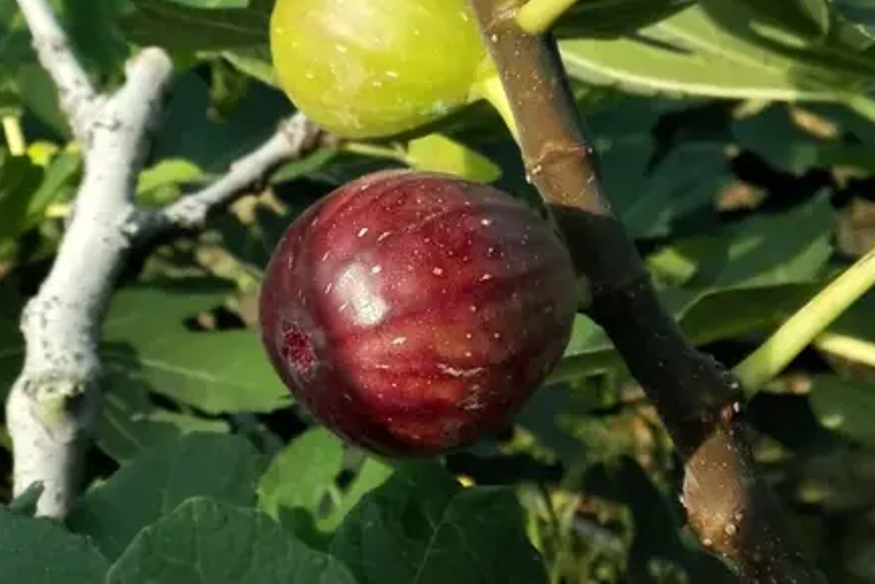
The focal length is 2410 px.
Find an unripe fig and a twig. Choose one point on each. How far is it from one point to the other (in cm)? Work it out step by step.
Unripe fig: at (417, 310), depth ≈ 36.4 cm
Twig: at (79, 255), depth ≈ 49.7 cm
Gap across the image ≈ 6.6 cm
Depth gap = 49.7 − 36.4 = 13.3 cm
Straight-line distance = √(gap across the image² + depth gap²) = √(6.6² + 13.3²) = 14.8 cm
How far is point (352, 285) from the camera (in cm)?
36.9
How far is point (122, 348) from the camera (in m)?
0.58
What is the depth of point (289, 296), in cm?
38.4
